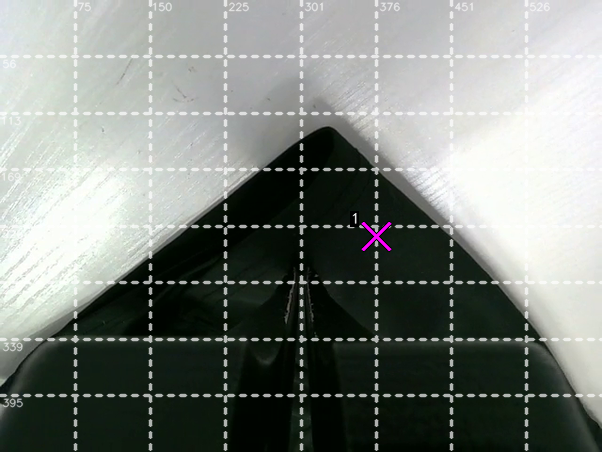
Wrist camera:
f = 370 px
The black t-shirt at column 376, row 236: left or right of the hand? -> right
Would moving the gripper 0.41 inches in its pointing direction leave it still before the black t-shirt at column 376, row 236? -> Yes
